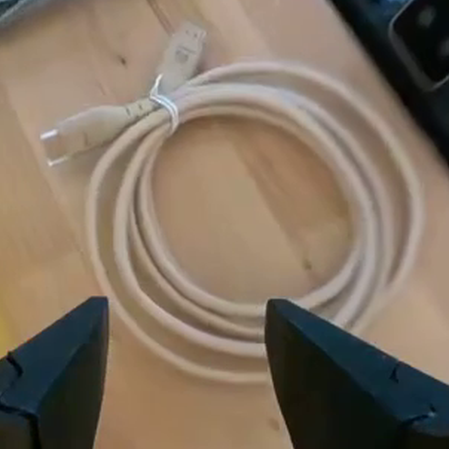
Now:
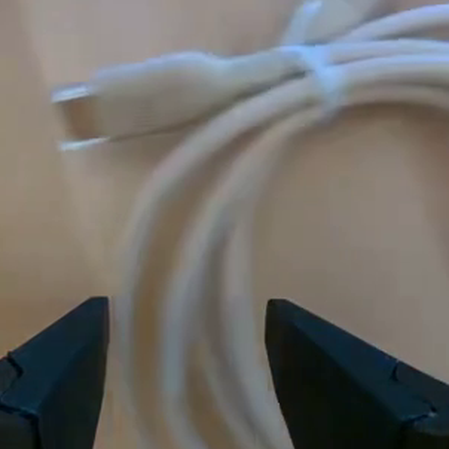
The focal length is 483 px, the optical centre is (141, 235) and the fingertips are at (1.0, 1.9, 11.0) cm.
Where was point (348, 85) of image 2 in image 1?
[184, 109]
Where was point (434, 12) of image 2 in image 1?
[223, 69]
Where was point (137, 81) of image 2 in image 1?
[77, 124]
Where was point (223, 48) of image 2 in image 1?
[118, 101]
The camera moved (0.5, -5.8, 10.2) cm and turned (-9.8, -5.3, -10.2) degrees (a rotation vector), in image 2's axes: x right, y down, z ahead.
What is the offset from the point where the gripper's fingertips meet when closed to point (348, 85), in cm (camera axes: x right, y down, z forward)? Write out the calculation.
Same point in image 1: (184, 109)
Lens distortion: small
Without the rotation = (184, 109) rotated by (9.8, 5.3, 10.2) degrees = (265, 28)
Shift in x = 265 - 348 = -83 px
Pixels from centre = 265 - 141 = 124 px
Depth = (focal length * move right - pixels from centre * move ahead) / shift = (483 * 0.5 - 124 * 10.2) / (-83) = (241.5 - 1264.8) / (-83) = -1023.3 / (-83) = 12.3 cm
Right of the camera = (x - centre x) * depth / focal length = (348 - 141) * 12.3 / 483 = 5.3 cm
Down from the camera = (y - centre y) * depth / focal length = (85 - 235) * 12.3 / 483 = -3.8 cm
From the fingertips = (right, down, depth) - fingertips = (5.3, -3.8, 12.3) - (1.0, 1.9, 11.0) = (4.3, -5.7, 1.3) cm
Would the fingertips close on that exact spot? no
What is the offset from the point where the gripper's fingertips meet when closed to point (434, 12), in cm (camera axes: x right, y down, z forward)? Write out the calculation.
Same point in image 1: (223, 69)
Lens distortion: small
Without the rotation = (223, 69) rotated by (9.8, 5.3, 10.2) degrees = (317, -11)
Shift in x = 317 - 434 = -117 px
Pixels from centre = 317 - 141 = 176 px
Depth = (focal length * move right - pixels from centre * move ahead) / shift = (483 * 0.5 - 176 * 10.2) / (-117) = (241.5 - 1795.2) / (-117) = -1553.7 / (-117) = 13.3 cm
Right of the camera = (x - centre x) * depth / focal length = (434 - 141) * 13.3 / 483 = 8.1 cm
Down from the camera = (y - centre y) * depth / focal length = (12 - 235) * 13.3 / 483 = -6.1 cm
From the fingertips = (right, down, depth) - fingertips = (8.1, -6.1, 13.3) - (1.0, 1.9, 11.0) = (7.1, -8.0, 2.3) cm
Would the fingertips close on that exact spot? no
